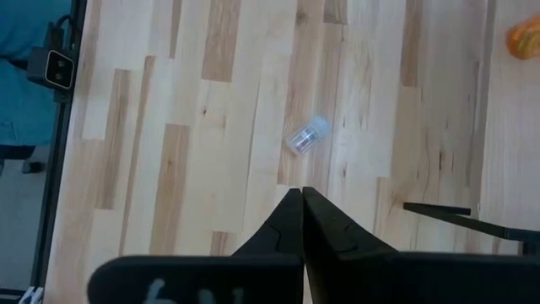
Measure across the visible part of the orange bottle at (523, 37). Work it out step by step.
Physical span ≈ 3.7 cm
Opposite edges: (523, 22), (523, 59)
Apparent span = 59 - 22 = 37 px
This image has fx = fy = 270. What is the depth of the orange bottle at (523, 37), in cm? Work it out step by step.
Distance = focal length × physical span / apparent span = 270 × 3.7 / 37 = 27.0 cm
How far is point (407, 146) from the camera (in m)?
0.432
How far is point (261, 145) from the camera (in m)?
0.420
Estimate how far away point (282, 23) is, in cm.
42.9
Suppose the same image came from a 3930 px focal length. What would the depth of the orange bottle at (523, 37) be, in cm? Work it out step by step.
Distance = focal length × physical span / apparent span = 3930 × 3.7 / 37 = 393.0 cm
